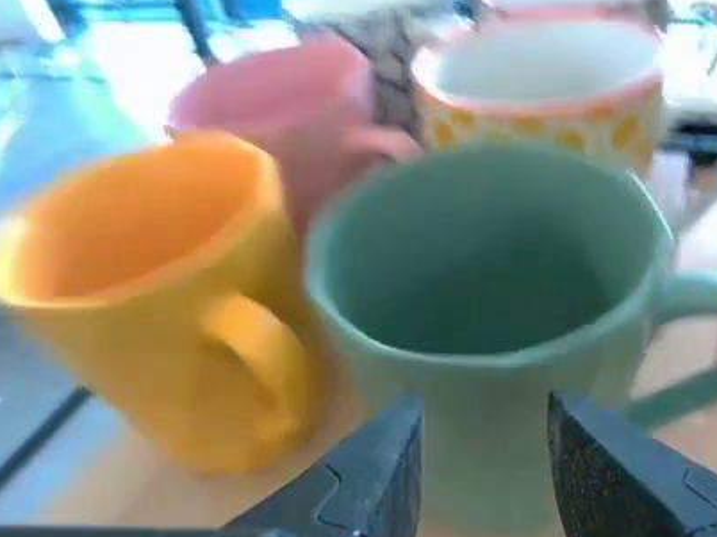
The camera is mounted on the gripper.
Prompt: When the pink mug @ column 284, row 90 is spotted before the green mug @ column 478, row 286 during a straight side-to-side glance across the photo, toward which side, left or right, is the glance moving?
Response: right

Prompt: To help someone find the green mug @ column 478, row 286, should I tell them to look right of the orange mug @ column 141, row 286 in the image?
Response: yes

Prompt: Sideways bump of the pink mug @ column 284, row 90 with the gripper: leading edge is left or right, camera view?
Response: left

Prompt: Using top-left origin pixel coordinates, which of the orange mug @ column 141, row 286 or the pink mug @ column 284, row 90 has the minimum vertical coordinate?
Response: the pink mug

